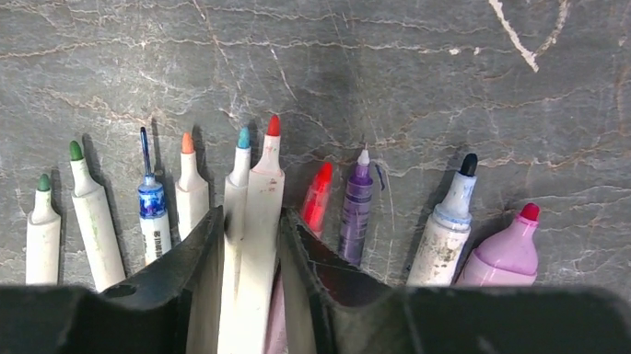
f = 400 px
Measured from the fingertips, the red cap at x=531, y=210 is 4 in away.
